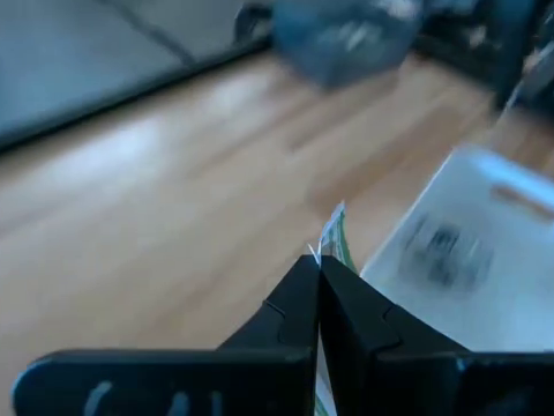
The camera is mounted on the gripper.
Q: Is point (x=122, y=302) at a shallower depth than point (x=151, y=17)?
[1] No
[2] Yes
A: [2] Yes
Q: How far away does point (x=106, y=229) sit from the point where this was shot?
[1] 33 cm
[2] 17 cm
[3] 9 cm
A: [1] 33 cm
Q: Estimate depth: point (x=129, y=253).
[1] 47 cm
[2] 32 cm
[3] 69 cm
[4] 102 cm
A: [2] 32 cm
